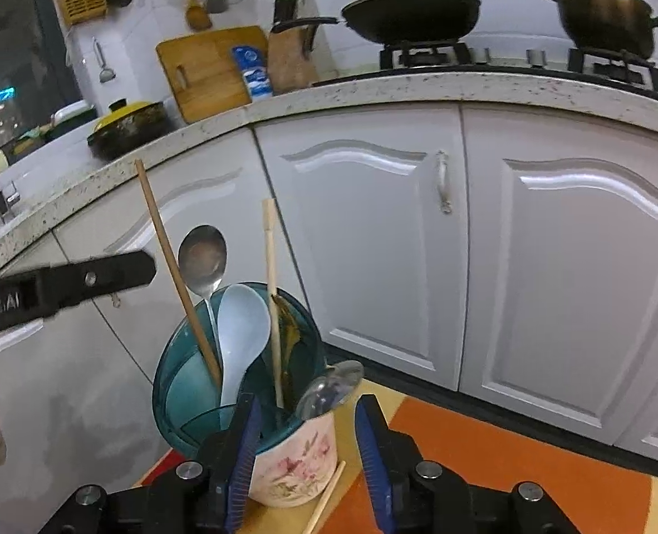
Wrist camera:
Query: How much larger is the depth of the point at (469,383) than that of the point at (23,260), in m? Roughly is fine. Number only.
Result: 0.37
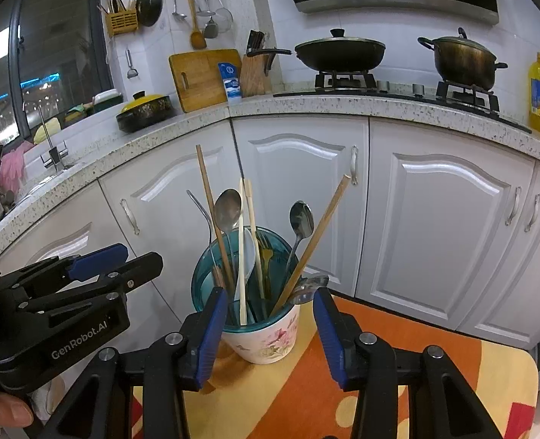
Query: How much larger is the depth of the point at (286,89) than that of the point at (99,159), in m? Roughly is fine. Number only.
Result: 0.72
